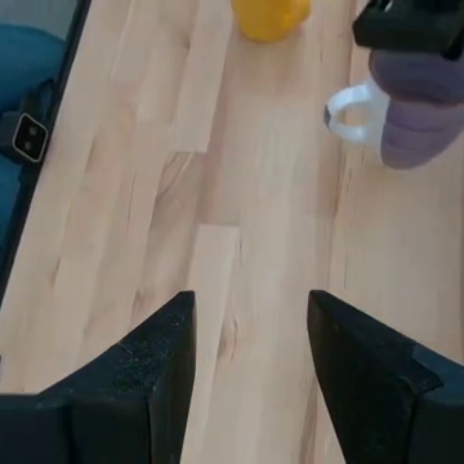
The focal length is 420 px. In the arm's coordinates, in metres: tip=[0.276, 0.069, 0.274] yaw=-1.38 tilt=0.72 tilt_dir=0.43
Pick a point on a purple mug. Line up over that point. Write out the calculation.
Purple mug: at (427, 105)
Spot straight below the gripper: (292, 356)
Error right in the picture ~ 0.105 m
Error up in the picture ~ 0.159 m
Picture right, in the arm's axes = (cos(yaw), sin(yaw)) = (cos(-1.38), sin(-1.38)) = (0.190, -0.982)
Picture up, in the arm's axes = (-sin(yaw), cos(yaw)) = (0.982, 0.190)
Move = error right * picture right + error up * picture up = 0.105 * (0.190, -0.982) + 0.159 * (0.982, 0.190) = (0.176, -0.073) m
Goal = tip + move = (0.276, 0.069) + (0.176, -0.073) = (0.452, -0.004) m
Distance to move = sqrt(0.176**2 + (-0.073)**2) = 0.191 m
Lined up before moving (within 0.02 m)? 0.191 >= 0.02, so no
